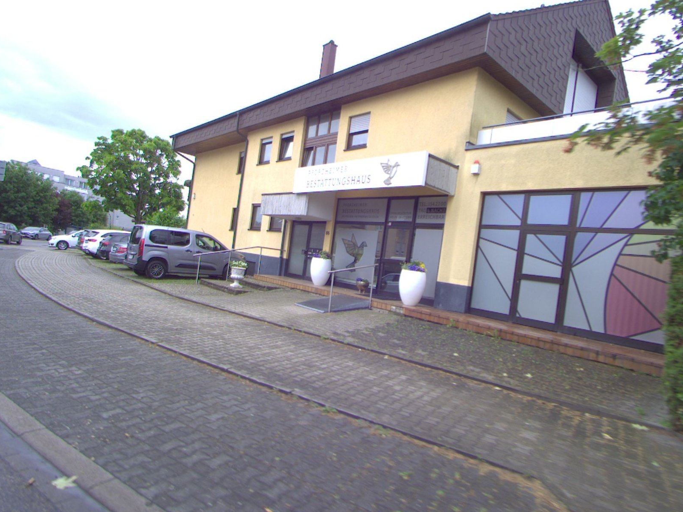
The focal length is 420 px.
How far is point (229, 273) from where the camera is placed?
1476 centimetres

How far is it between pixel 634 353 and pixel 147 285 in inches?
486

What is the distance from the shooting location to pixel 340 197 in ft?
46.6

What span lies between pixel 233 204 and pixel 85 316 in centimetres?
1485

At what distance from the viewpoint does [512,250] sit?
31.5ft

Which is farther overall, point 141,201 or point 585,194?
point 141,201

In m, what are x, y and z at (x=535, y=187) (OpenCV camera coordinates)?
(4.24, -1.44, 9.19)

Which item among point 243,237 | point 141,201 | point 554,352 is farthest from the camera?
point 141,201

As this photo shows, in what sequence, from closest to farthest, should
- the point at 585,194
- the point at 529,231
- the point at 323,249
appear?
the point at 585,194 < the point at 529,231 < the point at 323,249

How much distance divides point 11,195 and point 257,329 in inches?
2378

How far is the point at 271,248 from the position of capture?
17.1 m

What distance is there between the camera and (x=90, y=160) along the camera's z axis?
1369 inches

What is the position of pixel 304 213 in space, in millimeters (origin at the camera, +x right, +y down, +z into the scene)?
(-1182, -1292, 13406)

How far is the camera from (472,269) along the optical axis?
10212mm

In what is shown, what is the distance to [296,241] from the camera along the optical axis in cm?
1645

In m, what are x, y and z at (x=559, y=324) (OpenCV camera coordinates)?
(4.52, 1.38, 8.61)

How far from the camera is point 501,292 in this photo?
9.67 meters

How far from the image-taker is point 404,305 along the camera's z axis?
10459 millimetres

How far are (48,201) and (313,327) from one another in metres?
63.0

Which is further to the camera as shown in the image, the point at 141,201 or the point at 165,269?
the point at 141,201

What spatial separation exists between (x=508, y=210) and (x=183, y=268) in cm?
1102

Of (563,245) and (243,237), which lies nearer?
(563,245)

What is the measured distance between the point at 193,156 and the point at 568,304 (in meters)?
24.1
